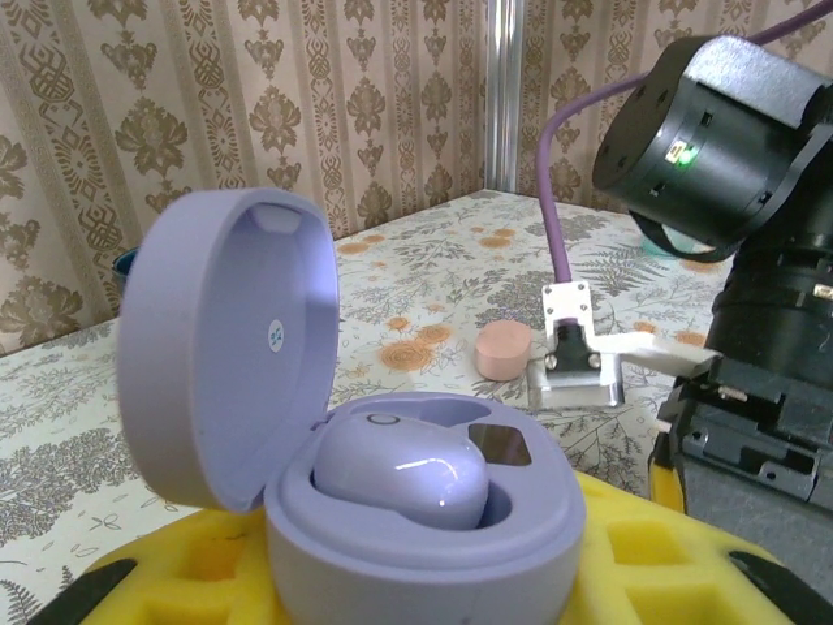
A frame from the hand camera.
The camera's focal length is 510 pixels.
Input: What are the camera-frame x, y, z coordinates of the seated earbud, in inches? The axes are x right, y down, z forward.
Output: 0.0, 0.7, 2.2
